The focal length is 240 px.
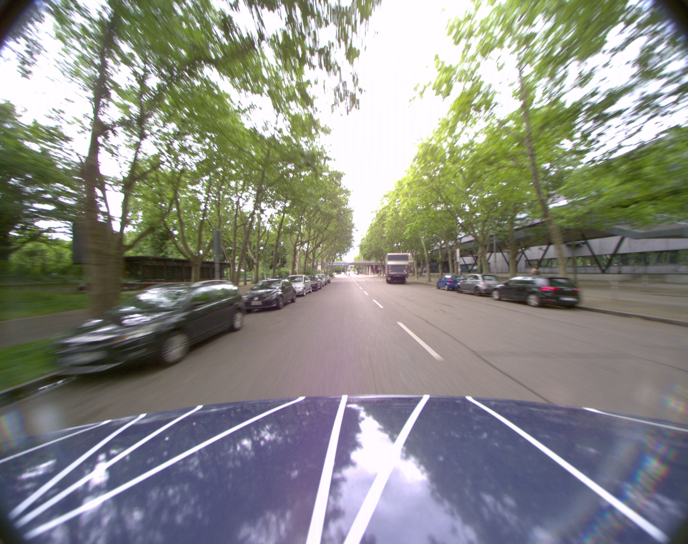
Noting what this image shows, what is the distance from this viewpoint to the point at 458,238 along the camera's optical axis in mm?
41608

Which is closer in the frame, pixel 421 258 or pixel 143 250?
pixel 143 250

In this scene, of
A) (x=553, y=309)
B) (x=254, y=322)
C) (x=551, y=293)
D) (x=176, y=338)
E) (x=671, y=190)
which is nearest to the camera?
(x=176, y=338)

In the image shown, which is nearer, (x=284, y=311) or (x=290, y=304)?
(x=284, y=311)

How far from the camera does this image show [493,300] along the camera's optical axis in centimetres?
1403

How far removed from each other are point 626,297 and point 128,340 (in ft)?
67.6

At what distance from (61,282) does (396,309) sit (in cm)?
2285

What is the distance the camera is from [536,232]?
2666cm

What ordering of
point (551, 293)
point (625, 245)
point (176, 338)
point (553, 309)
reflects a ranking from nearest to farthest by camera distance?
point (176, 338)
point (551, 293)
point (553, 309)
point (625, 245)

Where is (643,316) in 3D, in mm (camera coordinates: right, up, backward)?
(10520, -1464, -8528)

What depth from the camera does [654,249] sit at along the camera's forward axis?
29320mm

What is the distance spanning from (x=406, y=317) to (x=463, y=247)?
40816 millimetres

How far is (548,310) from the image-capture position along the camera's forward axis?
418 inches

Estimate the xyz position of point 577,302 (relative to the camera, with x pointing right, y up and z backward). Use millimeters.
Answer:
(9456, -1120, -9845)

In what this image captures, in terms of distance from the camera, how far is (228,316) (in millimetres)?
6553

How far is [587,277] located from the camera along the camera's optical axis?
2533 centimetres

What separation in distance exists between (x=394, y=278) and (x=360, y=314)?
20.8m

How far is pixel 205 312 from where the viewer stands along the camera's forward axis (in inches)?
222

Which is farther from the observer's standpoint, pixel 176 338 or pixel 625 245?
pixel 625 245

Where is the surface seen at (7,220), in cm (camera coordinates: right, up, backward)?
(-2480, 394, -1772)

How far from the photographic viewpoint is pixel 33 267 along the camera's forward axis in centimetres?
1902

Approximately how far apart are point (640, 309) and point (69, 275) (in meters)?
34.8

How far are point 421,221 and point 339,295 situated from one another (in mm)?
15692
